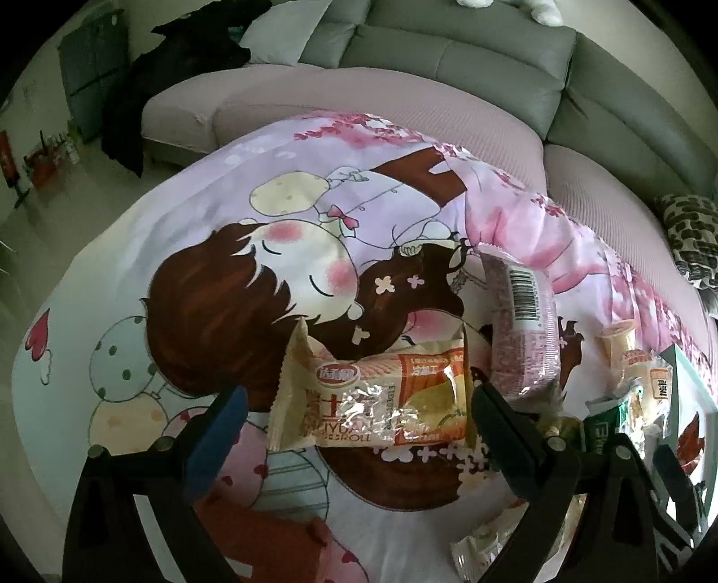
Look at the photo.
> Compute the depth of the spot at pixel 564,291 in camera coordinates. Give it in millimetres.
Depth: 197 mm.
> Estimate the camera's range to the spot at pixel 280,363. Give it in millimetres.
144 mm, roughly.
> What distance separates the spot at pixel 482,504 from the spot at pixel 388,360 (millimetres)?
About 102 mm, straight-line.
